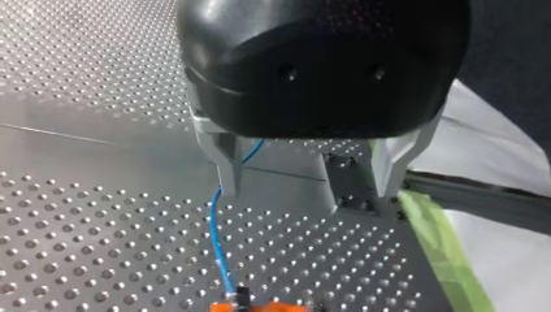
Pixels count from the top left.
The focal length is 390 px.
Q1. Given the surface at x=450, y=154 and the surface at x=536, y=61, return the one farther from the camera.
A1. The farther one is the surface at x=536, y=61.

Q2. Range to the surface at x=376, y=261?
A2. Close to 39.1 centimeters.

Q3. Give the depth of the surface at x=425, y=174 relative to the camera.
A3. Looks like 54.9 centimeters.

Q4. Looking at this photo, what's the depth of the surface at x=55, y=209?
A4. 33.4 centimeters or so.

Q5. Say which is more distant from the camera: the surface at x=537, y=98 or the surface at x=268, y=155.
A5. The surface at x=537, y=98, by depth.

Q6. Compute the norm of the vector from the surface at x=376, y=261 to the surface at x=268, y=155.
A6. About 17.8 centimeters apart.

